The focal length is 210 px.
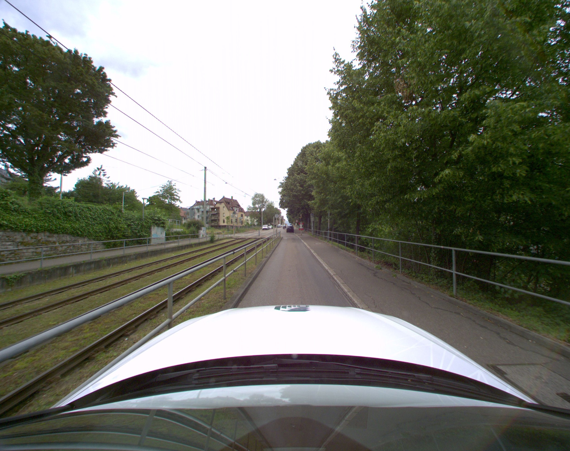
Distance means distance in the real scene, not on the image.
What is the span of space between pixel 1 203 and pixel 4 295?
18.0ft

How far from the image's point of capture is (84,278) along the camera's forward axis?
9.24 m

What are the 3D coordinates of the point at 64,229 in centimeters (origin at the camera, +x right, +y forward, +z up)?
(-1254, 1192, -29)

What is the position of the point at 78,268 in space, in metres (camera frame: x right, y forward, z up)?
(-9.58, 9.70, -1.96)

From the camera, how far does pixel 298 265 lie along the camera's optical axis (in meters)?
8.42

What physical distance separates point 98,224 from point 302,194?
18.5m

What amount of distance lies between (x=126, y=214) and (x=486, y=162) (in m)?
20.6

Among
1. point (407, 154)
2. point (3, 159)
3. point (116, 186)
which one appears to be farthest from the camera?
point (116, 186)

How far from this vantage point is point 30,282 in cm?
790

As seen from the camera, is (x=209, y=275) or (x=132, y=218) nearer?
(x=209, y=275)

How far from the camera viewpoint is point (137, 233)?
55.5 feet

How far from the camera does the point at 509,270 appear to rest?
163 inches

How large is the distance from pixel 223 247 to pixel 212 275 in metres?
11.3

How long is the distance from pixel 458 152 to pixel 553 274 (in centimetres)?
305

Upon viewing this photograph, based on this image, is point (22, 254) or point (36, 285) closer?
point (36, 285)

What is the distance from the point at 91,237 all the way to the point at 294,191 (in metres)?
18.5

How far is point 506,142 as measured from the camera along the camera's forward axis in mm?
3259

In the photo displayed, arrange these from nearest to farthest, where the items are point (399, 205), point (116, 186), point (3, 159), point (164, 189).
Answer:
point (399, 205) < point (3, 159) < point (116, 186) < point (164, 189)

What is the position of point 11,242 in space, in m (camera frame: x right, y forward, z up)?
(-12.59, 9.70, -0.83)

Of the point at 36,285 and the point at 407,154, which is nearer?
the point at 407,154

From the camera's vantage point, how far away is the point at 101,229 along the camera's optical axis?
14.1 m

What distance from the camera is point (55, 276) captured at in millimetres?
8703

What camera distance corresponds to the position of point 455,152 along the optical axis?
11.6 ft
